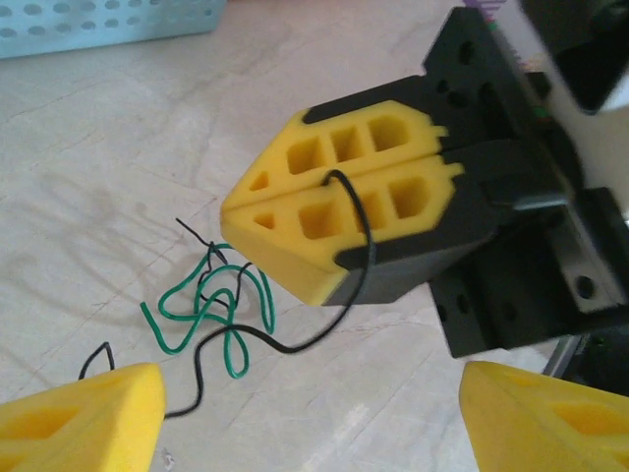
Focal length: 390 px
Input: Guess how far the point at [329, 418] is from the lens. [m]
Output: 0.248
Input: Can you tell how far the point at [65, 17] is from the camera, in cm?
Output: 22.8
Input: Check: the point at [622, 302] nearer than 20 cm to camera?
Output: Yes.
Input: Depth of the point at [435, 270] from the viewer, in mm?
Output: 109
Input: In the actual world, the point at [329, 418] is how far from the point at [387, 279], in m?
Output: 0.176
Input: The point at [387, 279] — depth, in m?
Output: 0.107
